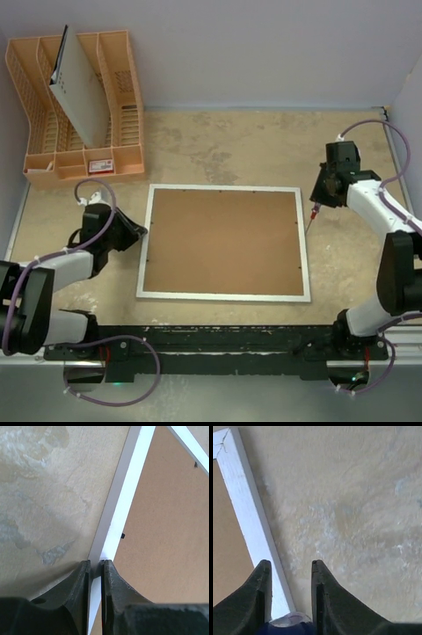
Prompt: i need the depth for the point at (356, 581)
Response: Its depth is about 223 mm.

Prompt: Is the point at (252, 579) nearer the camera than the point at (396, 538) is?
Response: Yes.

Prompt: Is it the case that the point at (262, 448) lies farther from the camera than the point at (281, 629)?
Response: Yes.

Prompt: Let me know the depth of the point at (258, 489).
Response: About 206 mm from the camera.

Prompt: does the point at (272, 561) sit further than 100 mm away from the lens
Response: Yes.

